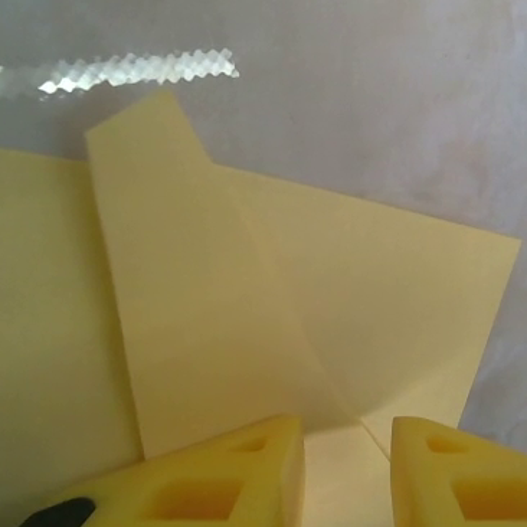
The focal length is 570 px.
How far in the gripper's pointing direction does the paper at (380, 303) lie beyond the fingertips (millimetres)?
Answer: That'd be 16 millimetres.
